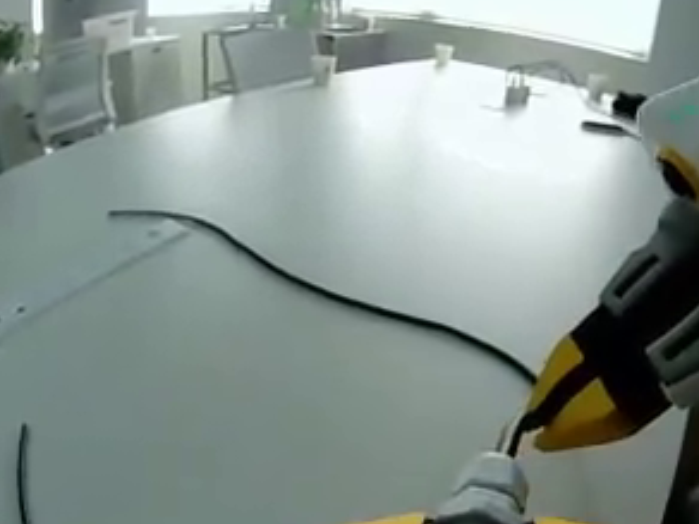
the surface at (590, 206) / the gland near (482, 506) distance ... 70.2 centimeters
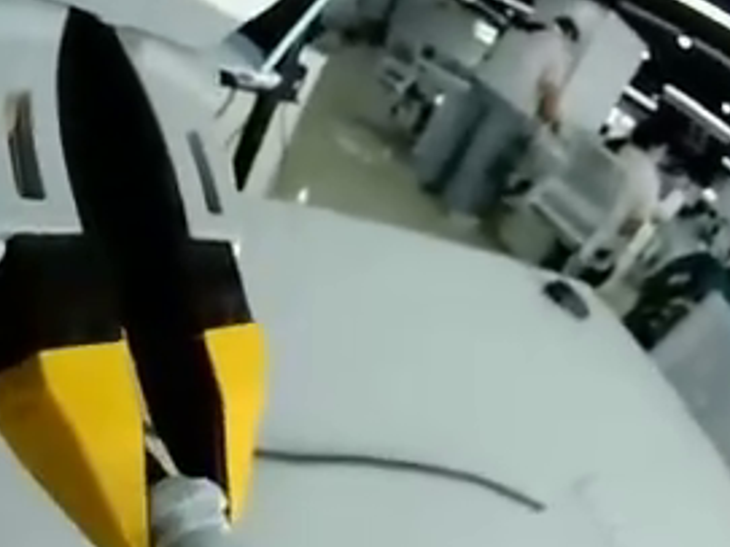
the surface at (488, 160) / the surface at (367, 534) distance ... 348.5 centimeters
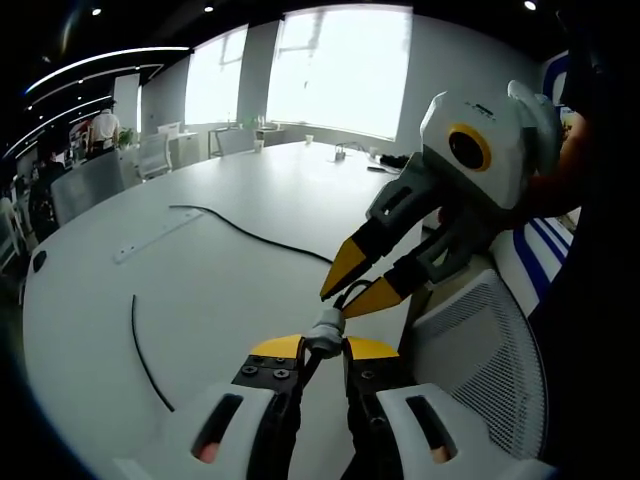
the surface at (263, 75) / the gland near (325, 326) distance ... 358.4 centimeters
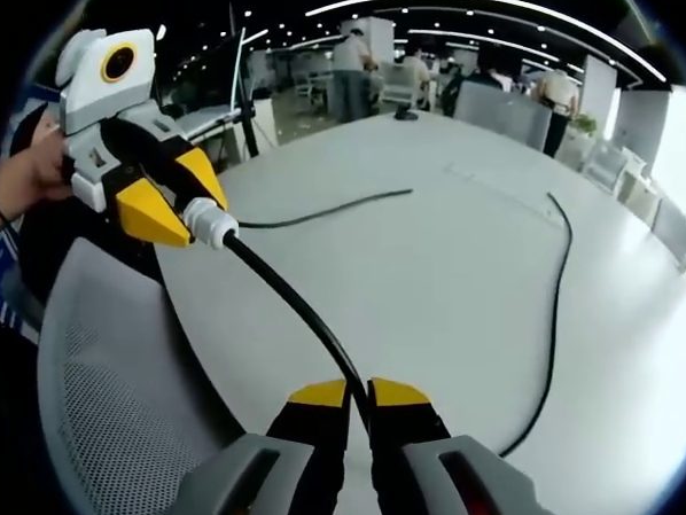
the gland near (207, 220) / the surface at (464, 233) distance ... 34.8 centimeters
